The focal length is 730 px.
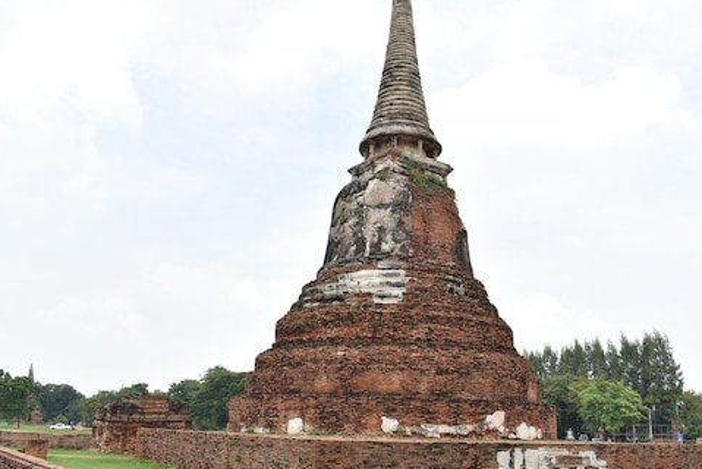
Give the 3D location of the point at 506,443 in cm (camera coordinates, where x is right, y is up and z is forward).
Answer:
(277, -372, 1305)

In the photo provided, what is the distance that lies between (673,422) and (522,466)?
48900mm

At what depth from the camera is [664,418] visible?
57.6 metres

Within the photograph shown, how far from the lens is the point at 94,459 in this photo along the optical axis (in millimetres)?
20486

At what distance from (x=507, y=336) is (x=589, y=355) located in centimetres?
5472

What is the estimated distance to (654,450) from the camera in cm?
1537

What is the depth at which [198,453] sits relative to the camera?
15910 mm

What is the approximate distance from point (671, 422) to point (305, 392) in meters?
49.9

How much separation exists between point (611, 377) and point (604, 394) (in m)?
11.9

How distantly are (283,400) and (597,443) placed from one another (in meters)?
6.53

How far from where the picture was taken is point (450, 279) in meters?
18.0

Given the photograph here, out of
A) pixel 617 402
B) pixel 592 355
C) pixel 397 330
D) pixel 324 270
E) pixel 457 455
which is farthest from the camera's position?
pixel 592 355

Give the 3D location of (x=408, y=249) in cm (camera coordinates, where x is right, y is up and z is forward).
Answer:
(144, -38, 1838)

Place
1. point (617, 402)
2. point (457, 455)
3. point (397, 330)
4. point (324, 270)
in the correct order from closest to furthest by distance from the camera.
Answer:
point (457, 455) < point (397, 330) < point (324, 270) < point (617, 402)

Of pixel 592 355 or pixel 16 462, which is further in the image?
pixel 592 355

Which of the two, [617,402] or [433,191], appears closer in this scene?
[433,191]

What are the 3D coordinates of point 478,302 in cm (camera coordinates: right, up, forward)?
(321, -171, 1835)

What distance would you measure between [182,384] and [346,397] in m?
62.8

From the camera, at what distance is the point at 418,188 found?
63.8ft

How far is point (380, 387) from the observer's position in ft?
50.2

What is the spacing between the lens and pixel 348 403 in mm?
15068

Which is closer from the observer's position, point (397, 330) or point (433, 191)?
point (397, 330)

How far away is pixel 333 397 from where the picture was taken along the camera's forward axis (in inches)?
599
